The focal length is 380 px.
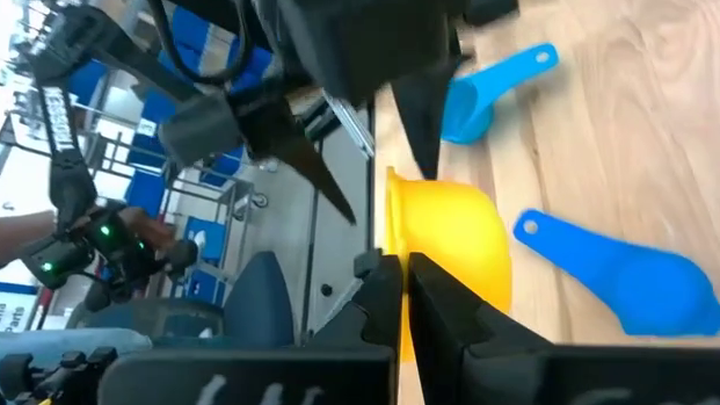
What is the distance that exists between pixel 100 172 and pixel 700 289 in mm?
3510

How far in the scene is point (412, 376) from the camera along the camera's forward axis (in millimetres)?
380

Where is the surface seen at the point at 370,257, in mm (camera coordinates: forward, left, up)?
(477, -13, -69)

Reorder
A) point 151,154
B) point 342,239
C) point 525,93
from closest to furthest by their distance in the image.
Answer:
point 525,93
point 342,239
point 151,154

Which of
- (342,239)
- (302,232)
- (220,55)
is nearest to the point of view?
(342,239)

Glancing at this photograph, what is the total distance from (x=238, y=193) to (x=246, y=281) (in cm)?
189.8

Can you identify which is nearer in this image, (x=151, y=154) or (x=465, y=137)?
(x=465, y=137)

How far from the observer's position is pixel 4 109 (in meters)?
2.51

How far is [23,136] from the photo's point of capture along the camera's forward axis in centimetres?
273.1

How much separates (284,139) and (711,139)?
0.860ft

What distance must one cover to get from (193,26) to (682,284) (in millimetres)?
3740

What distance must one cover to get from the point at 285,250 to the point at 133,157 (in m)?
1.41

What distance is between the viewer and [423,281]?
8.4 cm

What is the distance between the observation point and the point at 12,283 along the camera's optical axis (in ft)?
7.20

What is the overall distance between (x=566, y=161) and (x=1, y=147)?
3.57 metres

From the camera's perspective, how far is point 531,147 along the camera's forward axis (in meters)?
0.34

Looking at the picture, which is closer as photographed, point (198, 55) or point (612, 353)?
point (612, 353)

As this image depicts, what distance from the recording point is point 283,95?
18.0 centimetres

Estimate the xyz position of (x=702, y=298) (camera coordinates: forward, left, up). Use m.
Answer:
(0.210, -0.194, -0.055)

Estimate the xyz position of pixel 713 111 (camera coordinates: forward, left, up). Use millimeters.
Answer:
(236, -225, 58)

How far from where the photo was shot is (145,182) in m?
2.95

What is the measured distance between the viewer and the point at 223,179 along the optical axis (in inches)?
132.78

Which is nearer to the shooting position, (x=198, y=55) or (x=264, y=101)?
(x=264, y=101)
